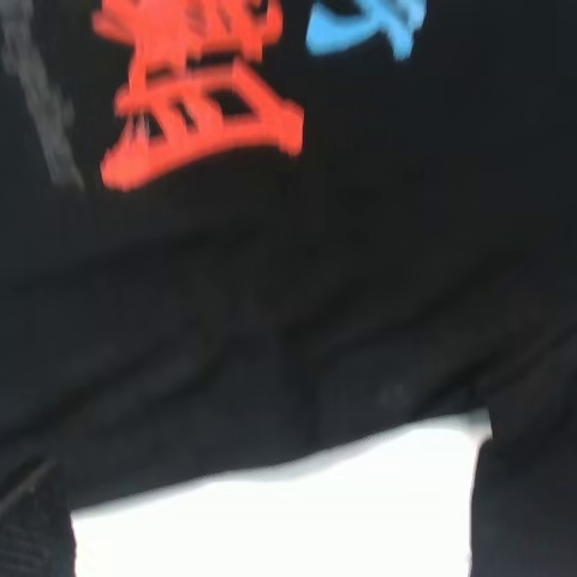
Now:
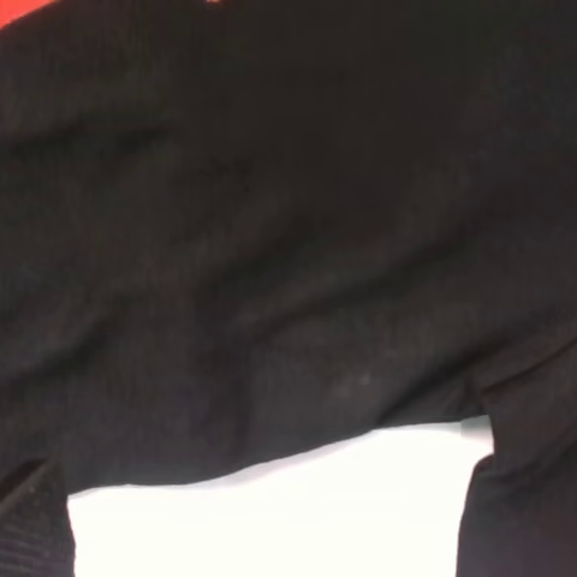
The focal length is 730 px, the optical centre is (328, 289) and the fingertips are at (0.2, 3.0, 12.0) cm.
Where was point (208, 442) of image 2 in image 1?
[289, 437]
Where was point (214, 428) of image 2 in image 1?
[292, 427]
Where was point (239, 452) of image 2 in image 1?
[310, 443]
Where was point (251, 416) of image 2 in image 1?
[318, 415]
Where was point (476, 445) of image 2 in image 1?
[480, 429]
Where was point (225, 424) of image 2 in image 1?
[300, 424]
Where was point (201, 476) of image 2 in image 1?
[283, 461]
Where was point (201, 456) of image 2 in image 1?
[283, 447]
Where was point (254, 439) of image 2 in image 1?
[320, 433]
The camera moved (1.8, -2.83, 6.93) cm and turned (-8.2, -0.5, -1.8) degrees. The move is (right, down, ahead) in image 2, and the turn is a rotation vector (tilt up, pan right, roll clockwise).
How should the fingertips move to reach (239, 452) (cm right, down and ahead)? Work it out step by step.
Match in image 1: (310, 443)
Lens distortion: small
Without the rotation = (310, 443) rotated by (8.2, 0.5, 1.8) degrees = (314, 336)
Disparity in y = 336 − 452 = -116 px
Pixels from centre = 336 − 289 = 47 px
Depth = (focal length × move down − pixels from centre × move ahead) ÷ disparity = (730 × (-2.83) − 47 × 6.93) ÷ (-116) = (-2065.9 − 325.71) ÷ (-116) = -2391.61 ÷ (-116) = 20.6 cm
Right of the camera = (x − centre x) × depth ÷ focal length = (239 − 328) × 20.6 ÷ 730 = -2.5 cm
Down from the camera = (y − centre y) × depth ÷ focal length = (452 − 289) × 20.6 ÷ 730 = 4.6 cm
From the fingertips = (right, down, depth) − fingertips = (-2.5, 4.6, 20.6) − (0.2, 3.0, 12.0) = (-2.7, 1.6, 8.6) cm
Between the fingers? no
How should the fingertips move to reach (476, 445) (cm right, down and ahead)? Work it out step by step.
Match in image 1: (480, 429)
Lens distortion: small
Without the rotation = (480, 429) rotated by (8.2, 0.5, 1.8) degrees = (481, 328)
Disparity in y = 328 − 445 = -117 px
Pixels from centre = 328 − 289 = 39 px
Depth = (focal length × move down − pixels from centre × move ahead) ÷ disparity = (730 × (-2.83) − 39 × 6.93) ÷ (-117) = (-2065.9 − 270.27) ÷ (-117) = -2336.17 ÷ (-117) = 20.0 cm
Right of the camera = (x − centre x) × depth ÷ focal length = (476 − 328) × 20.0 ÷ 730 = 4.1 cm
Down from the camera = (y − centre y) × depth ÷ focal length = (445 − 289) × 20.0 ÷ 730 = 4.3 cm
From the fingertips = (right, down, depth) − fingertips = (4.1, 4.3, 20.0) − (0.2, 3.0, 12.0) = (3.9, 1.3, 8.0) cm
Between the fingers? no
